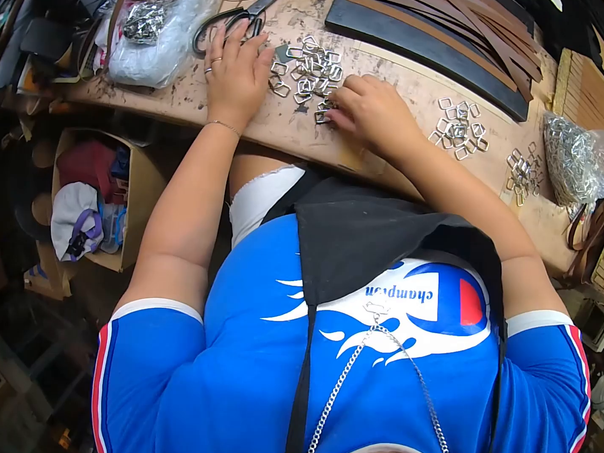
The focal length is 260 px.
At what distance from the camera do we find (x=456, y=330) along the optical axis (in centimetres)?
15.5

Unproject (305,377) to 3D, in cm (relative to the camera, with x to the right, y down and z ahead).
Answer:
(0.0, 9.2, 14.1)

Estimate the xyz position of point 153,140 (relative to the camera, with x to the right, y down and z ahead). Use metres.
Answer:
(-0.339, -0.190, 0.494)

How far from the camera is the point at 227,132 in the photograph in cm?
32.4

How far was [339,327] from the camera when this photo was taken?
173 mm

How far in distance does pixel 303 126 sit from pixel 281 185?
9.5 cm

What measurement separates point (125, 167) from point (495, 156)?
801mm

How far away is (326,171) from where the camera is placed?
0.408 metres

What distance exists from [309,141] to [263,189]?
102 mm

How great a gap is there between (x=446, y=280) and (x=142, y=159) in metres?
0.606

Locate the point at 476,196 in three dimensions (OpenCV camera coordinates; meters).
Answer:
(0.206, -0.037, 0.258)

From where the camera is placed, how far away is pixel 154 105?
360 mm

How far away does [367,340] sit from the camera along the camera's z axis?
0.169m

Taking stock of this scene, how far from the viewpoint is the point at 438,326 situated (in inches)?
6.36

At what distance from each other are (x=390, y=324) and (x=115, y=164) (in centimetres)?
69.6

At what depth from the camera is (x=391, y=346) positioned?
0.542 ft

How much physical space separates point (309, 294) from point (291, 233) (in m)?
0.063

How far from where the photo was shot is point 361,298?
184 mm
